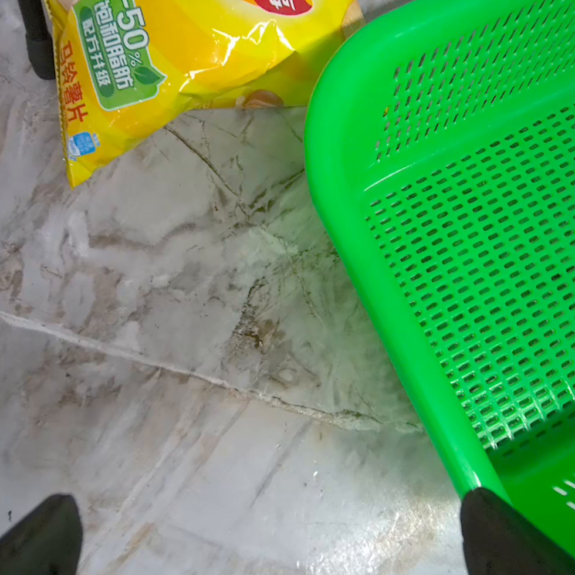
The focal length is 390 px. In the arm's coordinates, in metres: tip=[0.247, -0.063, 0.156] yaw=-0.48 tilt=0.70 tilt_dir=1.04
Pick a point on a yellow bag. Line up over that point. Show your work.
Yellow bag: pixel (200, 23)
Spot straight below the gripper: (260, 437)
Gap right in the image: about -0.031 m
Gap up in the image: about 0.189 m
Image right, in the arm's axes = (cos(yaw), sin(yaw)) = (cos(-0.48), sin(-0.48)) = (0.887, -0.462)
Image up, in the arm's axes = (-sin(yaw), cos(yaw)) = (0.462, 0.887)
Move = gap right * image right + gap up * image up = -0.031 * (0.887, -0.462) + 0.189 * (0.462, 0.887) = (0.060, 0.182) m
New position = tip + move = (0.247, -0.063) + (0.060, 0.182) = (0.307, 0.119) m
Distance to move = sqrt(0.060^2 + 0.182^2) = 0.192 m
Lined up to begin with (within 0.02 m)? 0.192 >= 0.02, so no
